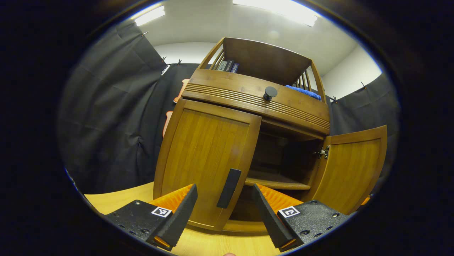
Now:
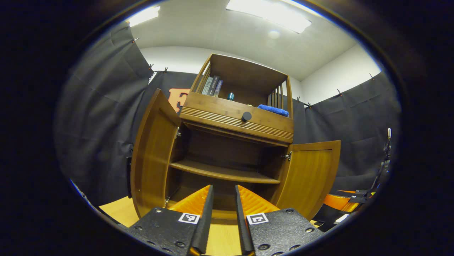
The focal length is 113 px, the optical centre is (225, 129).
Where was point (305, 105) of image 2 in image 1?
[331, 99]
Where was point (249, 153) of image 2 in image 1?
[271, 150]
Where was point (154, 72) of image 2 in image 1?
[167, 64]
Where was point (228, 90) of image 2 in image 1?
hidden
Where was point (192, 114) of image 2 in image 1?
[198, 91]
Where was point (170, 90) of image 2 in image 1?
[183, 81]
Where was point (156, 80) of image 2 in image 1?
[169, 72]
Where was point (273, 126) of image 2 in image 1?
[305, 110]
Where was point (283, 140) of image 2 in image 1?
[318, 130]
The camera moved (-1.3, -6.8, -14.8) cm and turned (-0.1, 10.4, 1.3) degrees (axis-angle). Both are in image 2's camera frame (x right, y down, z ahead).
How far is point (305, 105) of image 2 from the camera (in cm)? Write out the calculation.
Match in image 1: (331, 99)
Lens distortion: too large to triangulate
Depth ≈ 111.7 cm
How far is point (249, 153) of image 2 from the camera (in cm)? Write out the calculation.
Match in image 1: (271, 150)
Lens distortion: small
With the camera's turn undone = (271, 150) rotated by (0.1, -10.4, -1.3) degrees = (249, 148)
Disparity in y = 148 - 153 = -5 px, too small to triangulate
Depth ≈ 86.1 cm
